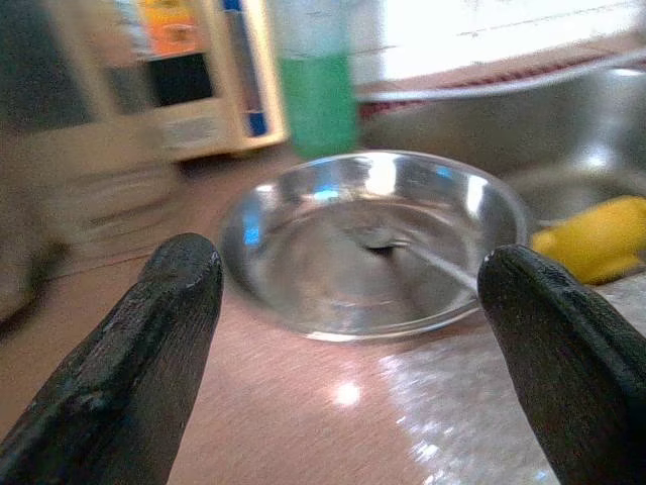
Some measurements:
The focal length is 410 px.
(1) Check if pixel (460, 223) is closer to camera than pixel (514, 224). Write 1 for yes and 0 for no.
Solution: 0
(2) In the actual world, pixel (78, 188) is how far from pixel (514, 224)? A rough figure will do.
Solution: 26 cm
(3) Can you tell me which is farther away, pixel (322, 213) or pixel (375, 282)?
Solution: Pixel (322, 213)
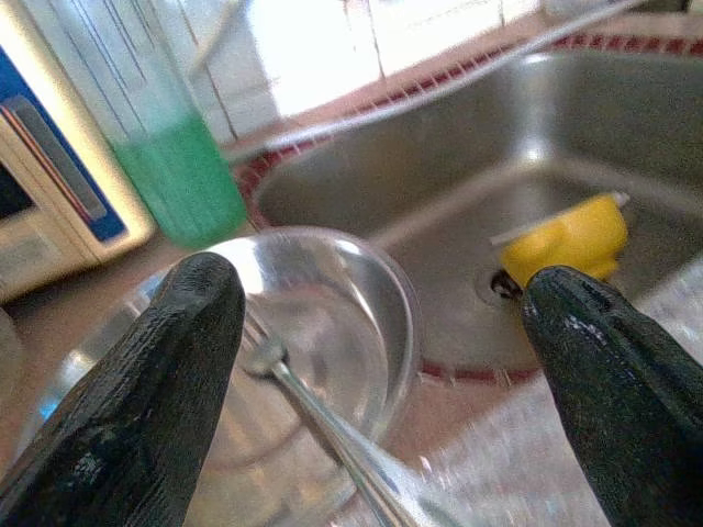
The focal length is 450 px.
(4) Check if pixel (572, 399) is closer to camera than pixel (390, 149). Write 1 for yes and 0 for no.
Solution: 1
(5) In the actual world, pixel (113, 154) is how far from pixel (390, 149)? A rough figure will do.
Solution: 27 cm
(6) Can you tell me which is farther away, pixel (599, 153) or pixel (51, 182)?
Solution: Pixel (599, 153)
